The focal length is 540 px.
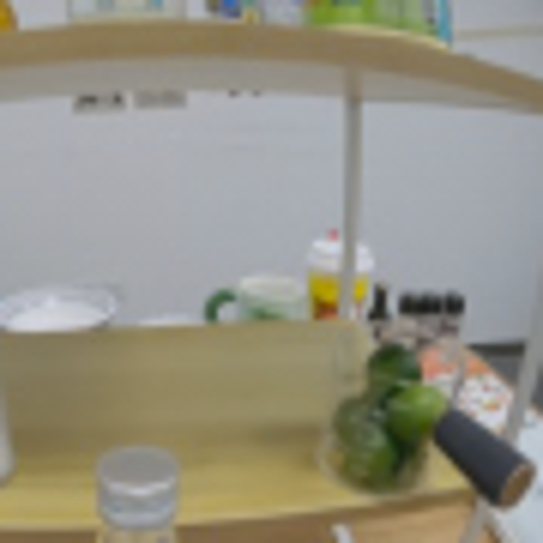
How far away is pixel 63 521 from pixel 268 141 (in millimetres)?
1961

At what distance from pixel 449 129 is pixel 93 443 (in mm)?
2332

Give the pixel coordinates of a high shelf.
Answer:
(51, 75)

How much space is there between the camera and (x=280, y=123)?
202.6 cm

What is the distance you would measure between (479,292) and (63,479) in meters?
2.614

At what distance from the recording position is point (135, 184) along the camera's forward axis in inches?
76.28

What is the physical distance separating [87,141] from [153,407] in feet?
5.862

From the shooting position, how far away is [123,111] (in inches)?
72.84

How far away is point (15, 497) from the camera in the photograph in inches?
6.98

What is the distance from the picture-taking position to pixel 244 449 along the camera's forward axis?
0.753ft

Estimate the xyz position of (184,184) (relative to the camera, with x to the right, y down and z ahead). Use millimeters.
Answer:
(-322, -339, 1991)

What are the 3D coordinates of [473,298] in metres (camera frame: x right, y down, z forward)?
(1.038, 0.101, 2.533)

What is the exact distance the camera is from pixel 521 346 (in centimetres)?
272.9

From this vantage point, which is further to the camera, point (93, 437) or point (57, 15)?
point (57, 15)

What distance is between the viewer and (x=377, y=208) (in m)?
2.245

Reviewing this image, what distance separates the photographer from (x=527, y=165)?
2.420 metres

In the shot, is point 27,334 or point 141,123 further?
point 141,123

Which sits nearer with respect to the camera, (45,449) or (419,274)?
(45,449)
